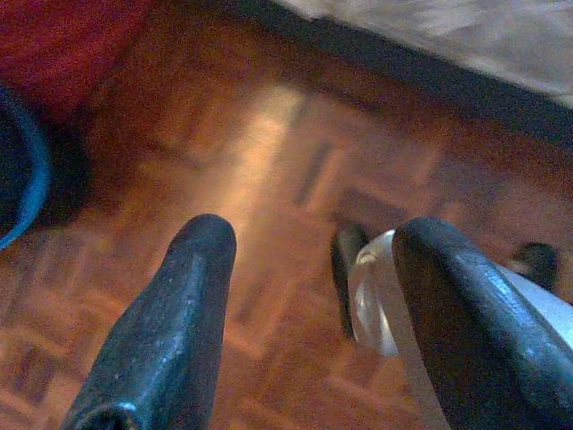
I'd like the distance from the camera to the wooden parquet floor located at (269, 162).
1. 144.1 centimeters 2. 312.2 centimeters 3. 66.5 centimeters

3

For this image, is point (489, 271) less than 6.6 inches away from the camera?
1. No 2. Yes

2

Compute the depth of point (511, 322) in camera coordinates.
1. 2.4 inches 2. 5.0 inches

1

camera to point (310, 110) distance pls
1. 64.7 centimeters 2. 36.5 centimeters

1

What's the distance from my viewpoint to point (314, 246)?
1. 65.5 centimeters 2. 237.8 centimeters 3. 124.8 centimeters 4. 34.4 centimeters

1

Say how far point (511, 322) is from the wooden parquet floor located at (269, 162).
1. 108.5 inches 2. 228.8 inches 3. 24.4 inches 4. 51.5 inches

3

